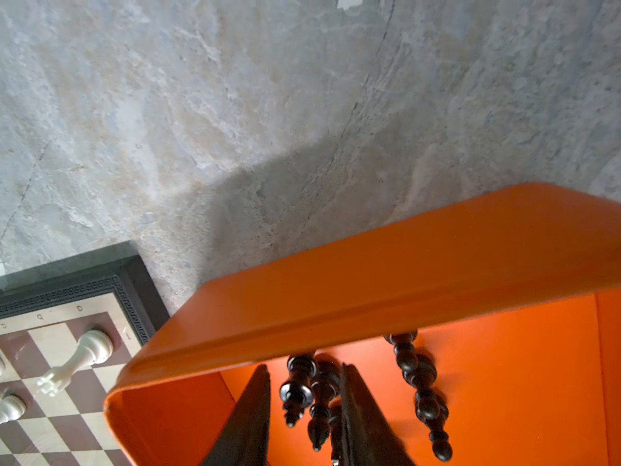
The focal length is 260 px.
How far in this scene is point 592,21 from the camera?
84mm

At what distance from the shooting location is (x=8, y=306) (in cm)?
14.7

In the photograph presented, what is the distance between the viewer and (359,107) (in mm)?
101

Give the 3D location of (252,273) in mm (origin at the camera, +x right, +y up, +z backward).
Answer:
(-27, -18, -122)

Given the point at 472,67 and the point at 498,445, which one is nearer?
the point at 472,67

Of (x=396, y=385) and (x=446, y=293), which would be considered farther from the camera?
(x=396, y=385)

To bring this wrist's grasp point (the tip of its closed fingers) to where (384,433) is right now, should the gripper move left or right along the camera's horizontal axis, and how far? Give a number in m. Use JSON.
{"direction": "right", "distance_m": 0.021}

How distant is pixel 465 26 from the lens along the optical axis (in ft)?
0.29

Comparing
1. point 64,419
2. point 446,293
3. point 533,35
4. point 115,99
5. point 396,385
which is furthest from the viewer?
point 64,419

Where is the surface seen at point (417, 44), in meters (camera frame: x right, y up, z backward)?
(0.037, 0.062, -0.092)

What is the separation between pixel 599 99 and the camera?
0.09 meters

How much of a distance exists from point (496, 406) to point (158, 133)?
0.664 feet

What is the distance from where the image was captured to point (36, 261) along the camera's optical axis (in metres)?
0.15

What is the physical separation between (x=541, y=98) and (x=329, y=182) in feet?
0.26

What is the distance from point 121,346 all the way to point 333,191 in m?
0.14

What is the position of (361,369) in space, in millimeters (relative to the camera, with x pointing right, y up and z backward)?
(26, -66, -137)

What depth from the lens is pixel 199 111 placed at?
0.11m

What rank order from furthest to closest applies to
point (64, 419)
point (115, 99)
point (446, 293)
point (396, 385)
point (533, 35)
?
point (64, 419)
point (396, 385)
point (115, 99)
point (533, 35)
point (446, 293)

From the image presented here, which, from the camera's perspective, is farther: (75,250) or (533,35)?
(75,250)

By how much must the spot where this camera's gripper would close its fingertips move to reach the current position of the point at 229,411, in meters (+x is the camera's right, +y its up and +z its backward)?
(-0.044, -0.047, -0.057)

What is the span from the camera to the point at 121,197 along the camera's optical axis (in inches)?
5.09

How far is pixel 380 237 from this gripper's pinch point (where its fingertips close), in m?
0.06

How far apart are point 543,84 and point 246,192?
11.6cm

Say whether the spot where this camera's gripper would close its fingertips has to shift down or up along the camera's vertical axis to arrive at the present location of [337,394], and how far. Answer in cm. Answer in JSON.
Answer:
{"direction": "down", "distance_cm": 2.6}

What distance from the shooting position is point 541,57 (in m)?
0.09

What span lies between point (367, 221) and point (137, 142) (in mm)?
110

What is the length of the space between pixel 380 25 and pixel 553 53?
0.188 ft
